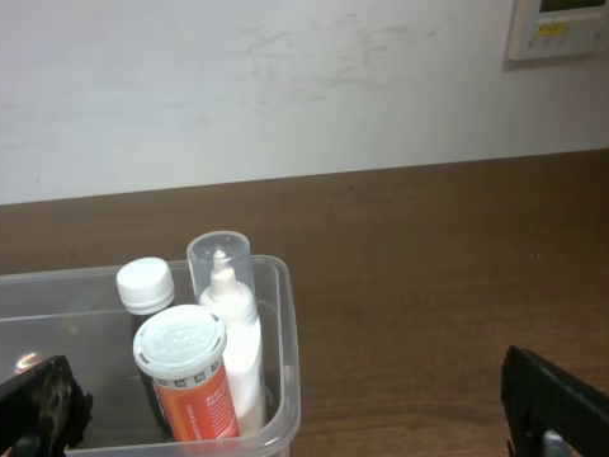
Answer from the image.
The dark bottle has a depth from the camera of 23.0 centimetres.
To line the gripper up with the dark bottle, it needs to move 7.2 centimetres to the left.
